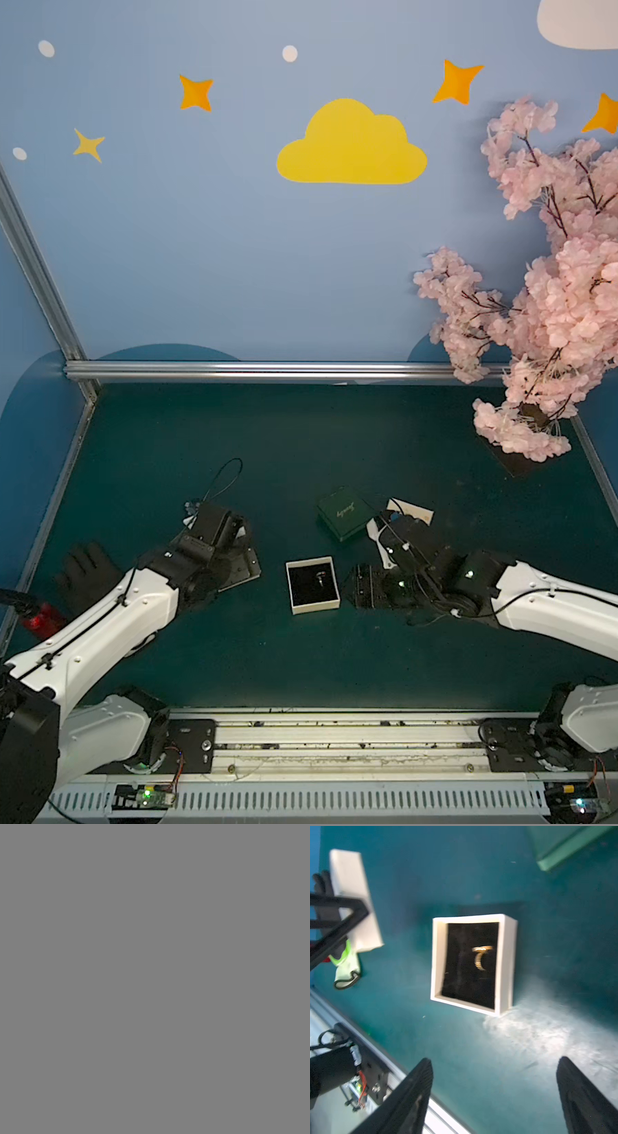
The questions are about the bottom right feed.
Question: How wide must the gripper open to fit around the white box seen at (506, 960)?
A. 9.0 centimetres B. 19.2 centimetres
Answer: A.

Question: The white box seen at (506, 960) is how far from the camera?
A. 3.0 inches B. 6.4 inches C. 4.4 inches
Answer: B.

